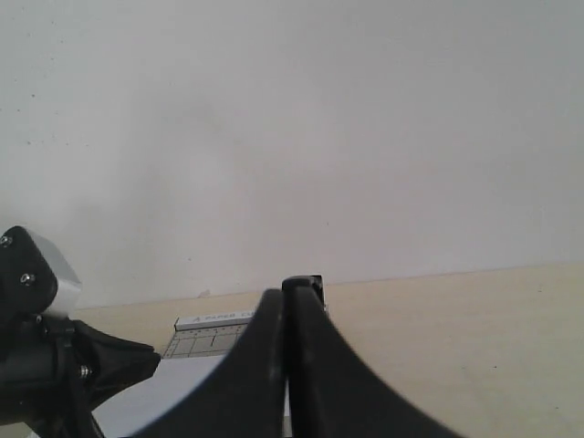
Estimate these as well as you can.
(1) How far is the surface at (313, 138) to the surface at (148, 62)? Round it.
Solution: 24 centimeters
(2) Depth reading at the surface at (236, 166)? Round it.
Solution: 64 centimeters
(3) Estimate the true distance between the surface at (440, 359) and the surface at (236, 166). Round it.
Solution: 36 centimeters
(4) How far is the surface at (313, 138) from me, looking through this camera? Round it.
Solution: 62 centimeters
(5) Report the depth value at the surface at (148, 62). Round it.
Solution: 61 centimeters
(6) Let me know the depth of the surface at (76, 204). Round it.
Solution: 68 centimeters
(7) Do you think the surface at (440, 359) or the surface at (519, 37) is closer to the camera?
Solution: the surface at (440, 359)
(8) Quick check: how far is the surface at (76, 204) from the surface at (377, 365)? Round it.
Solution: 49 centimeters
